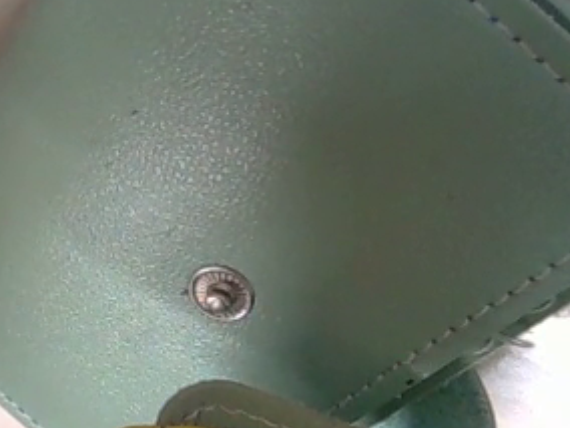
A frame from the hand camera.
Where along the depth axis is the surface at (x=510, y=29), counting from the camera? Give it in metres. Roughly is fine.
about 0.08 m

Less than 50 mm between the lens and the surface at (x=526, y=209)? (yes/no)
no

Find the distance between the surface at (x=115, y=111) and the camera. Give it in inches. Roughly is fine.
about 4 in

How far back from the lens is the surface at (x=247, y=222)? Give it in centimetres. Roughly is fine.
about 10 cm

